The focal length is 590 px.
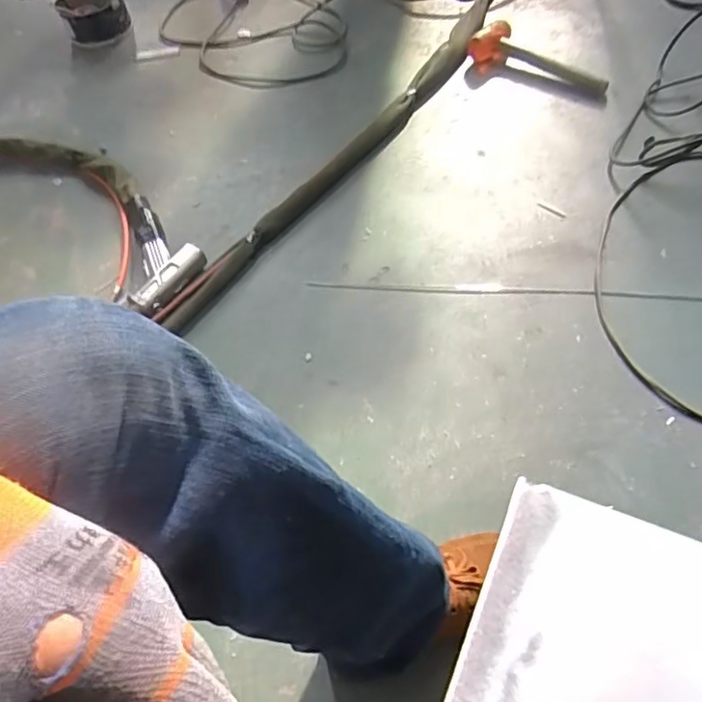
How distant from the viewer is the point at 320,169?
41.09 inches

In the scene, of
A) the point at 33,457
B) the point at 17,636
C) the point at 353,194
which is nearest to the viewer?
the point at 17,636

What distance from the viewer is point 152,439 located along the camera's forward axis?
26.8cm

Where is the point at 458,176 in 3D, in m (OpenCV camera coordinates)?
(0.188, -0.304, 1.036)

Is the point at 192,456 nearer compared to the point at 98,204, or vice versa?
the point at 192,456

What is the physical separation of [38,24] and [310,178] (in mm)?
916

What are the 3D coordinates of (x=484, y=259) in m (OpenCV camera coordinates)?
(0.206, -0.141, 0.916)

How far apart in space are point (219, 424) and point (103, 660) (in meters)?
0.136

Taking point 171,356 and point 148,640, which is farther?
point 171,356

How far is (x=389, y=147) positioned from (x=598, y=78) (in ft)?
1.371

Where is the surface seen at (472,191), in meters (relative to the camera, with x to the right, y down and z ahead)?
(0.207, -0.271, 1.006)

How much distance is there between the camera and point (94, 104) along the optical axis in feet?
4.111

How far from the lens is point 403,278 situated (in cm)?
91.8

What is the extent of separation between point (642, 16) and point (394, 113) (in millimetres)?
630

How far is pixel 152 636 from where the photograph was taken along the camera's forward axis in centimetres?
17.9

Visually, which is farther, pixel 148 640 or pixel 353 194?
pixel 353 194

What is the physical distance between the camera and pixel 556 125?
1.083 meters

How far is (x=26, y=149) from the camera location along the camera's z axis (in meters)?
1.144

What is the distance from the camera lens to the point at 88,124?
3.892 ft

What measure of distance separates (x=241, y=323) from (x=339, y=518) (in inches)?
21.02

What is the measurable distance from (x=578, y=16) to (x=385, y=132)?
530 millimetres

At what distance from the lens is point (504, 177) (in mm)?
1013

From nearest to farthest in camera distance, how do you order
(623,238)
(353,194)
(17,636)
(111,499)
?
(17,636), (111,499), (623,238), (353,194)
